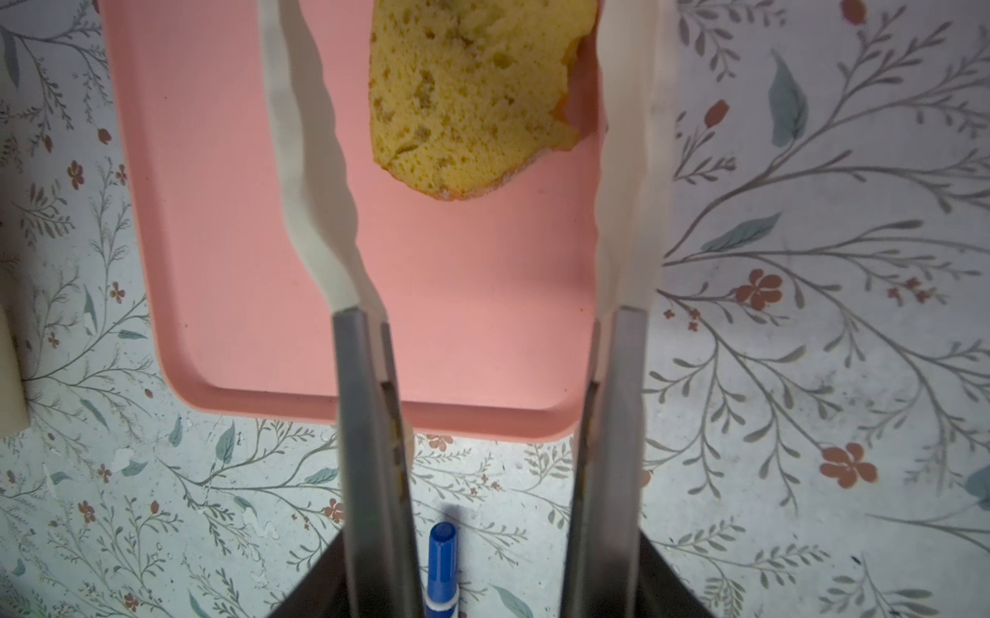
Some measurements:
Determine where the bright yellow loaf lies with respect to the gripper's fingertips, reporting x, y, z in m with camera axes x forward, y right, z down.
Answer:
[0.039, -0.006, -0.137]
